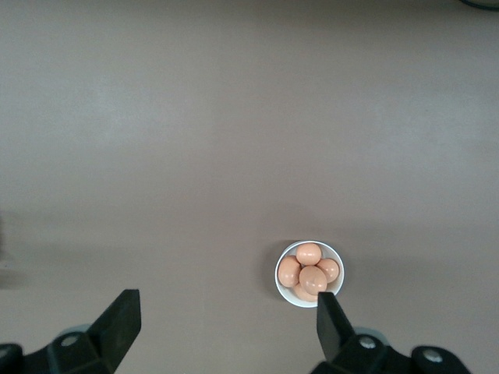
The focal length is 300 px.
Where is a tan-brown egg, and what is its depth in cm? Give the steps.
Location: (328, 265)
Edge pixels: (323, 259), (336, 278)
Apparent size = √((336 - 323)² + (278 - 259)²) = 23 px
Actual size ≈ 3.8 cm
Depth = focal length × actual size / apparent size = 300 × 3.8 / 23 = 49.6 cm
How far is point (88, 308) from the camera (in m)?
0.56
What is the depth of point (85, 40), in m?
0.51
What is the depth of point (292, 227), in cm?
55.0
